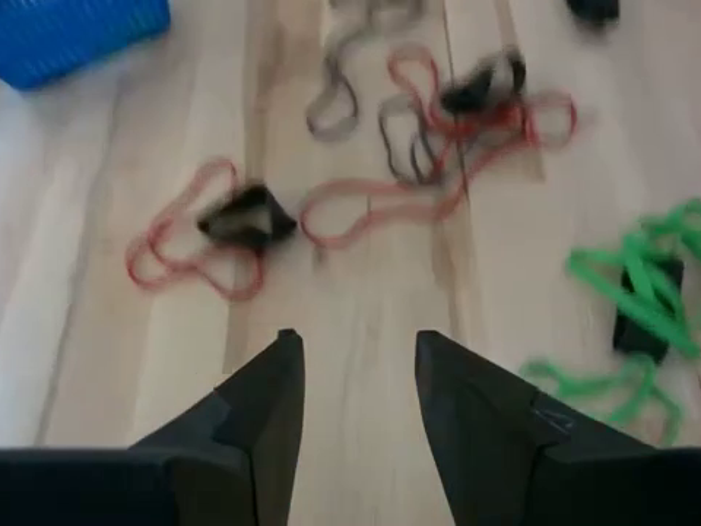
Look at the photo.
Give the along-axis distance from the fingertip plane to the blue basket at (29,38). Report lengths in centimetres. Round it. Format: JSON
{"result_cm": 25}

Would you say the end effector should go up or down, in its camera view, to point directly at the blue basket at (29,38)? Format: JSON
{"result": "up"}

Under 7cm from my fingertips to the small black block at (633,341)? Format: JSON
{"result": false}

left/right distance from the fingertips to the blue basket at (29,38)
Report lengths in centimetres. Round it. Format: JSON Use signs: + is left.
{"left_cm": 20}

